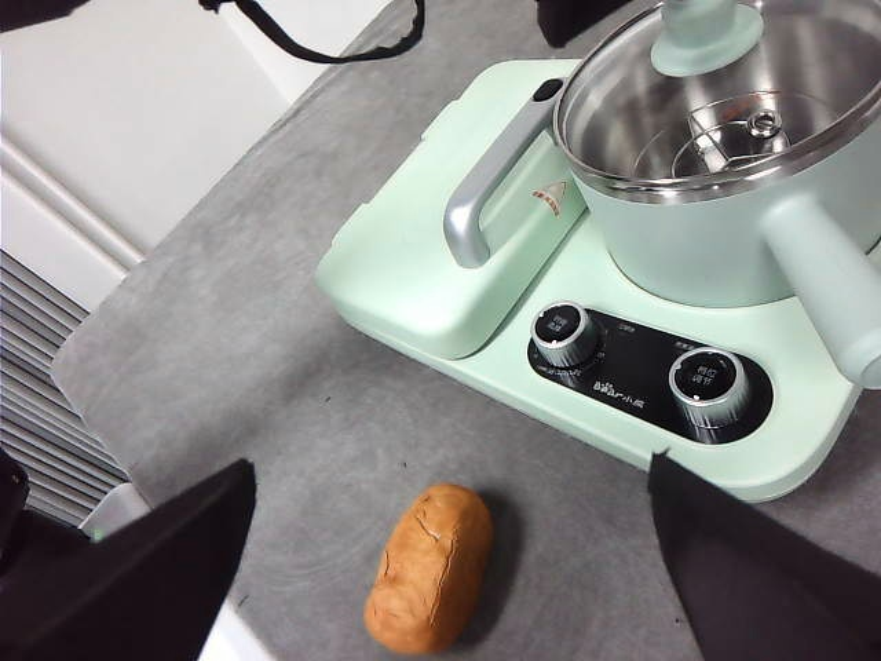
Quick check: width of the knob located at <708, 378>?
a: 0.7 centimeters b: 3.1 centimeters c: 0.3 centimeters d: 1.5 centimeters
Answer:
b
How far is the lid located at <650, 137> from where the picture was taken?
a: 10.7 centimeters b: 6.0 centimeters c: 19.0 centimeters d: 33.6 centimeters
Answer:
d
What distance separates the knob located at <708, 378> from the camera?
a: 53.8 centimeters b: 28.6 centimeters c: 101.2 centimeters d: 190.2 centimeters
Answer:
b
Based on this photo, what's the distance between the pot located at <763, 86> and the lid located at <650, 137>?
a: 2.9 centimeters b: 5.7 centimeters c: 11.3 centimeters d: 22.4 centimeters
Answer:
b
